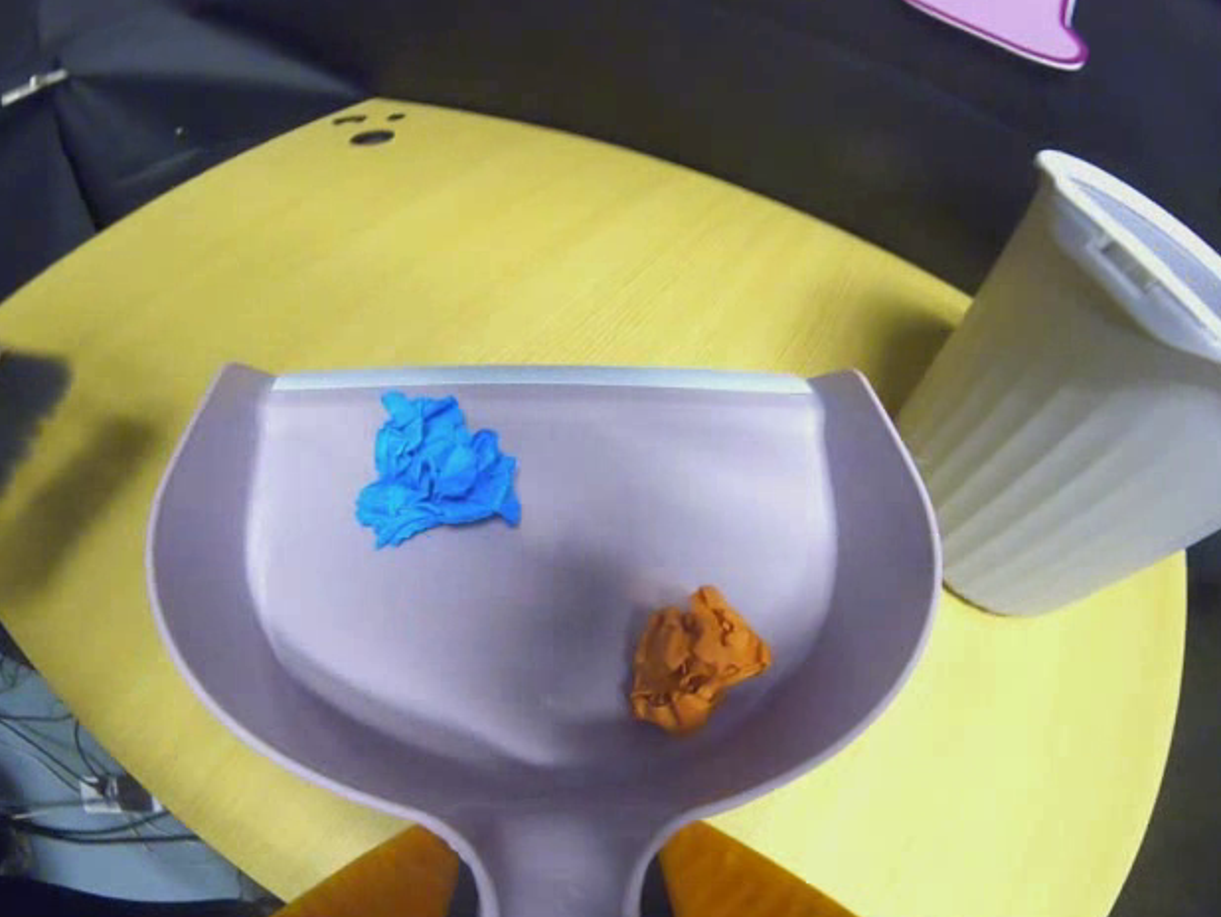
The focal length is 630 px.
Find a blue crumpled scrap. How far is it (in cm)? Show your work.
Pixel: (435, 471)
Edge pixels: (372, 469), (516, 469)
Size in the image = 516 - 372 = 144 px
Actual size: about 4.4 cm
Depth = focal length * actual size / size in the image = 630 * 4.4 / 144 = 19.2 cm
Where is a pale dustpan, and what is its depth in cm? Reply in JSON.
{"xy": [554, 599], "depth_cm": 17.5}
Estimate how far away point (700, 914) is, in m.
0.084
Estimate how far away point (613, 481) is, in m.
0.187
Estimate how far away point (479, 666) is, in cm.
16.4
